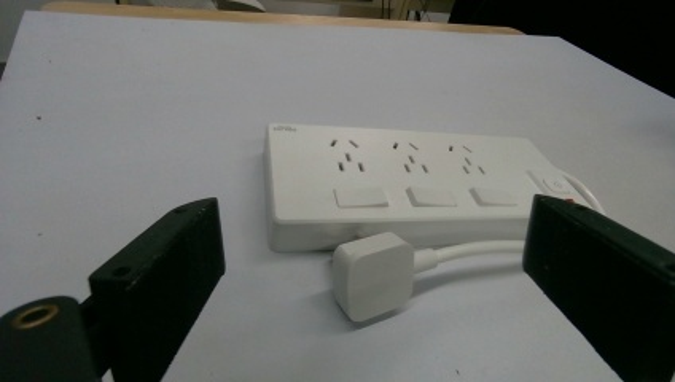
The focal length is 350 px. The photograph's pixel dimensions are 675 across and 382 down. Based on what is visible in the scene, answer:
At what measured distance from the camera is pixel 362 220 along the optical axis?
0.183 meters

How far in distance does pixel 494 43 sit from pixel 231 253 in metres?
0.548

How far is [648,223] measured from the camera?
27.4cm

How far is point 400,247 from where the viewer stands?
158mm

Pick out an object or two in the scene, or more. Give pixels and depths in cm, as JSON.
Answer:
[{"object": "strip", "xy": [414, 183], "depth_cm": 21.2}]

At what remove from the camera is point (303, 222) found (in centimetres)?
17.6

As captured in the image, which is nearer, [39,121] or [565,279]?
[565,279]

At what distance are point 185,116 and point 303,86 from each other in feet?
0.375

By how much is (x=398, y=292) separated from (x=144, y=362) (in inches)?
4.76

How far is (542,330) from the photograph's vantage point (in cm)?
18.2

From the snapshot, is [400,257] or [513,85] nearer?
[400,257]

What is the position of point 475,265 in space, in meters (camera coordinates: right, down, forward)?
(0.082, 0.044, 0.206)

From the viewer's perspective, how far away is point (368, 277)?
0.155 meters

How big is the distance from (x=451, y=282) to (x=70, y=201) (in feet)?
0.695

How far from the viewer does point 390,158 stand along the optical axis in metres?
0.226

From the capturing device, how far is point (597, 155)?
13.48 inches

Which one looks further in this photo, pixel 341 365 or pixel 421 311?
pixel 421 311

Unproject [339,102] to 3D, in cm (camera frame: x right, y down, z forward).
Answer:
(0.2, -8.1, 31.6)
